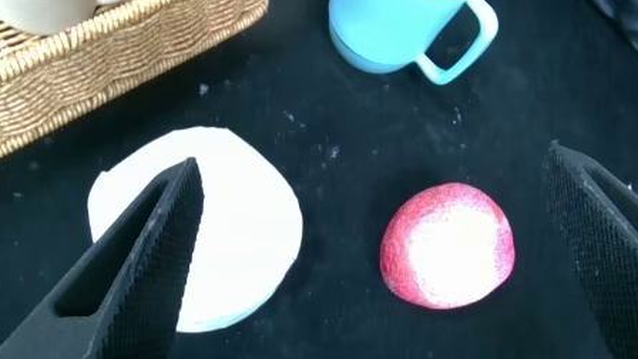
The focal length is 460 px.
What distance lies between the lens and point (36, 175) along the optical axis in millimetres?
250

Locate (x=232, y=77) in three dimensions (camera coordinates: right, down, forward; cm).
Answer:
(-5.4, -6.5, 29.5)

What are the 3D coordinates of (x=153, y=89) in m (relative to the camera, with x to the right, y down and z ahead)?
(-0.100, -0.055, 0.281)

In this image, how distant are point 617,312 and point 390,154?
0.718 ft

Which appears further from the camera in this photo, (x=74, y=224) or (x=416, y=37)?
(x=416, y=37)

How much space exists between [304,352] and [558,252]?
0.186 meters

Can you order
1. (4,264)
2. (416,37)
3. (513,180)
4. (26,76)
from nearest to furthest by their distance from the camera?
(26,76) → (4,264) → (416,37) → (513,180)

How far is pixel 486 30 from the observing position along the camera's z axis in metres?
0.251

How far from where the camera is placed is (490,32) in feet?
0.823

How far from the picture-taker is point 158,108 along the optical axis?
0.278 m

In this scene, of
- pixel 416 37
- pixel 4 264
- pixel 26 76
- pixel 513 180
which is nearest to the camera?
pixel 26 76

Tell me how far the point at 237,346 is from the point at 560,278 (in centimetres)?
21.3

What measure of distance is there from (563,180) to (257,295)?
0.164 m

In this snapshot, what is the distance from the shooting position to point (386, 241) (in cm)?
25.3

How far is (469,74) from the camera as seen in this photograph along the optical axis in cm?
33.9

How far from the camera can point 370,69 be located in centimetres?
31.3

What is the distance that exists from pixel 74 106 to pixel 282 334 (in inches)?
6.64

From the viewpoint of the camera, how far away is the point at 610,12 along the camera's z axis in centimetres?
38.7

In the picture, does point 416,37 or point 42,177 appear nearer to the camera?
point 42,177

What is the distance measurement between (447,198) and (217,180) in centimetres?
12.1

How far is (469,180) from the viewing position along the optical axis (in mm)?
309

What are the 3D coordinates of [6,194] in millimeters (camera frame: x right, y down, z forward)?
(-163, 8, 244)

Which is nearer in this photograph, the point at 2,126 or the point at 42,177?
the point at 2,126
